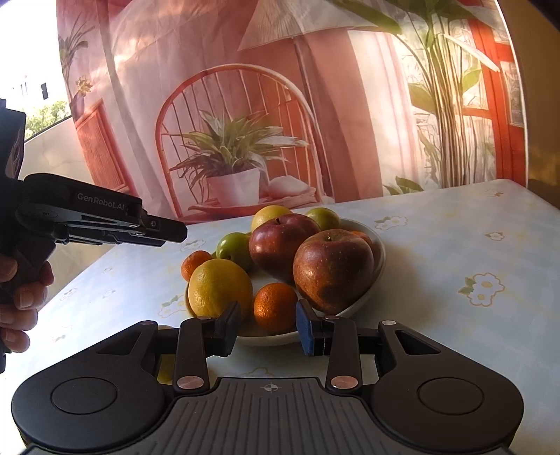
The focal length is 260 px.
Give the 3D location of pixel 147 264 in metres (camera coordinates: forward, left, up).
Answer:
(0.413, 0.204, -0.034)

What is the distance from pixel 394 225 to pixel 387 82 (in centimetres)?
31.3

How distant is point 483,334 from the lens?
126 mm

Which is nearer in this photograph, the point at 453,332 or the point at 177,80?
the point at 453,332

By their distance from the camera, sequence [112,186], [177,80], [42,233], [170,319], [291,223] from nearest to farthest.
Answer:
[42,233]
[291,223]
[170,319]
[177,80]
[112,186]

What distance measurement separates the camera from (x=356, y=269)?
166 millimetres

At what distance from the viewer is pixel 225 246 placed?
27.6 cm

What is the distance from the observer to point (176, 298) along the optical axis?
0.955ft

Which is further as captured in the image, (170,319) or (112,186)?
(112,186)

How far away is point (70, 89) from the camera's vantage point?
56.2 cm

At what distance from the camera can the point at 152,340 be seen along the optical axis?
0.076 m

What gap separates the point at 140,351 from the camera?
0.219 feet

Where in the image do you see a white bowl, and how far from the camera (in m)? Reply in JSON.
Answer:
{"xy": [380, 252], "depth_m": 0.213}

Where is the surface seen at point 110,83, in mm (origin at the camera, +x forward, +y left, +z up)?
(528, 439, 446)

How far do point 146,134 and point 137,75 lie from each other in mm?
169

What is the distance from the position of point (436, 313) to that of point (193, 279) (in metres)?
0.197

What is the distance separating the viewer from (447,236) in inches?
9.48

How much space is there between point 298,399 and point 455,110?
1.888 feet
